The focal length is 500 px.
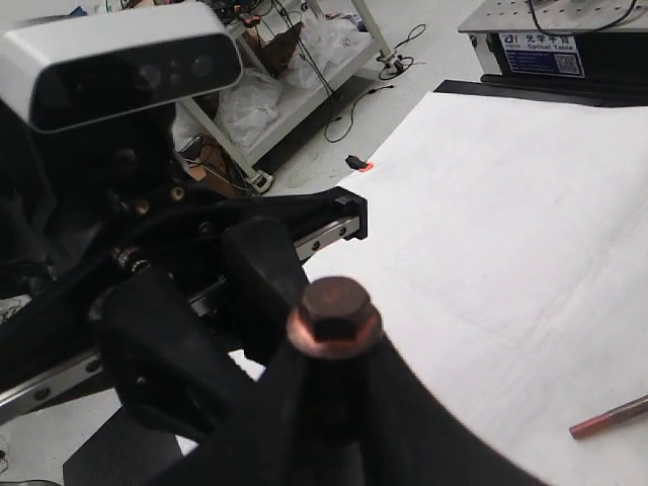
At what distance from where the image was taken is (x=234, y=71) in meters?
0.164

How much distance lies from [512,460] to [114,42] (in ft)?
1.206

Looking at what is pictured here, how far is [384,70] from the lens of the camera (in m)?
2.646

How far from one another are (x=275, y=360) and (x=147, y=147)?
102 mm

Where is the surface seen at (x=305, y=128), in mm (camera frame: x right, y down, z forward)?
(-123, -509, 2709)

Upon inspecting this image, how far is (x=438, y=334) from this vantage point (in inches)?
18.46

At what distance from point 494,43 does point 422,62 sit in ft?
6.011

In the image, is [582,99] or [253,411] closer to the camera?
[253,411]

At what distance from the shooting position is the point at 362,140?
2.304 m

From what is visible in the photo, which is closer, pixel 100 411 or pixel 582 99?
pixel 582 99

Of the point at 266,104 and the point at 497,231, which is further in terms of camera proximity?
the point at 266,104

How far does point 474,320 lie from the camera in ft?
1.505

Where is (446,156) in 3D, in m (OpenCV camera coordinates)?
(0.151, -0.084, 0.644)

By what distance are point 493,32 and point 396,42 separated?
86.71 inches

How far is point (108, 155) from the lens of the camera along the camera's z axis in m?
0.169

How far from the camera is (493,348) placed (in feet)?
1.409

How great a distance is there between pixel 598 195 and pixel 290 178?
2024 millimetres

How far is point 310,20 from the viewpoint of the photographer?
9.185 ft

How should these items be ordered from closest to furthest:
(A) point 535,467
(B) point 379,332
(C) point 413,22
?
1. (B) point 379,332
2. (A) point 535,467
3. (C) point 413,22

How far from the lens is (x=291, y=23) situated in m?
2.810

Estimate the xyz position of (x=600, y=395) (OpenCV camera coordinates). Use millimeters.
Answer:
(194, 123, 359)

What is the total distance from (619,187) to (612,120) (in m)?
0.105

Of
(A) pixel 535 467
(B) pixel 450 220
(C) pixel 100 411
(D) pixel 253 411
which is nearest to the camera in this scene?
(D) pixel 253 411
